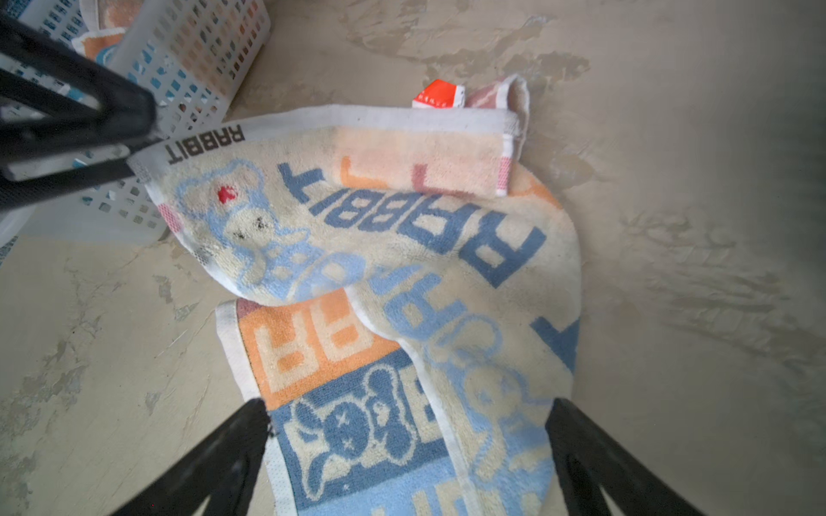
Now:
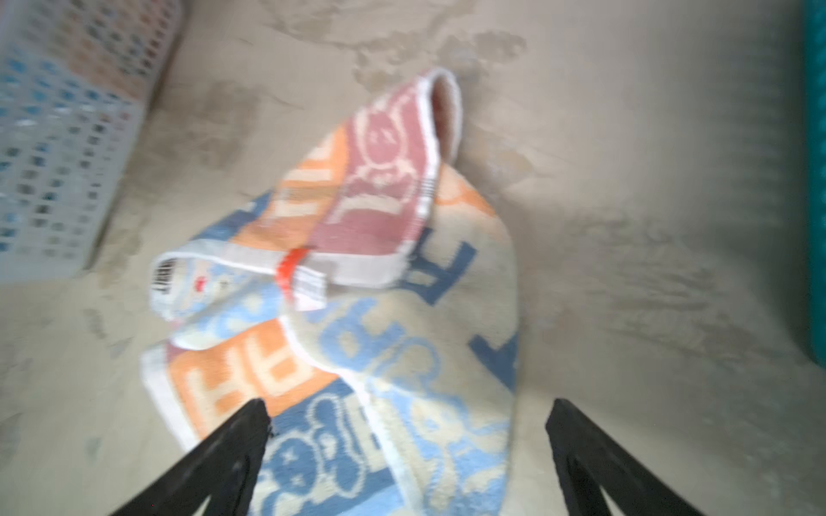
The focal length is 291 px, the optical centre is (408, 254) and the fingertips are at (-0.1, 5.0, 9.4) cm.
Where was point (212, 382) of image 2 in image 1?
[277, 340]
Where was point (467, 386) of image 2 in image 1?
[528, 364]
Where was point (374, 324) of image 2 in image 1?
[438, 299]
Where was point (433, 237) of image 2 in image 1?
[505, 221]
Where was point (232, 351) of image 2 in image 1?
[298, 315]
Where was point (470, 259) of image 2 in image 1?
[540, 244]
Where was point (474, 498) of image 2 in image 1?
[521, 475]
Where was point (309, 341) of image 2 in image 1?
[374, 310]
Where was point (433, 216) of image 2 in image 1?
[506, 203]
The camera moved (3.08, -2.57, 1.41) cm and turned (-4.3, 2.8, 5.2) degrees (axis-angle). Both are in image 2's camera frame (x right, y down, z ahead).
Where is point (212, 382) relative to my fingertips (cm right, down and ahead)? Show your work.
Match in image 1: (277, 340)
Lens distortion: small
Without the rotation = (277, 340) rotated by (4.3, -2.8, -5.2) degrees = (270, 330)
Disparity in x = 270 - 212 = 58 px
Pixels from centre = 270 - 408 = -138 px
Depth = (focal length * move right - pixels from centre * move ahead) / disparity = (291 * 3.08 - (-138) * 1.41) / 58 = (896.28 - (-194.58)) / 58 = 1090.86 / 58 = 18.8 cm
Right of the camera ~ -12.7 cm
Down from the camera ~ 7.7 cm
Offset = (right, down, depth) - fingertips = (-12.7, 7.7, 18.8) - (-0.1, 5.0, 9.4) = (-12.6, 2.7, 9.4) cm
Between the fingers? no
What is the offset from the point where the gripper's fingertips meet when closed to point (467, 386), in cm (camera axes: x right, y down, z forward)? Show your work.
Match in image 1: (528, 364)
Lens distortion: small
Without the rotation = (528, 364) rotated by (4.3, -2.8, -5.2) degrees = (517, 328)
Disparity in y = 328 - 386 = -58 px
Pixels from centre = 328 - 254 = 74 px
Depth = (focal length * move down - pixels from centre * move ahead) / disparity = (291 * (-2.57) - 74 * 1.41) / (-58) = (-747.87 - 104.34) / (-58) = -852.21 / (-58) = 14.7 cm
Right of the camera ~ 3.0 cm
Down from the camera ~ 6.3 cm
Offset = (right, down, depth) - fingertips = (3.0, 6.3, 14.7) - (-0.1, 5.0, 9.4) = (3.1, 1.3, 5.3) cm
Between the fingers? no
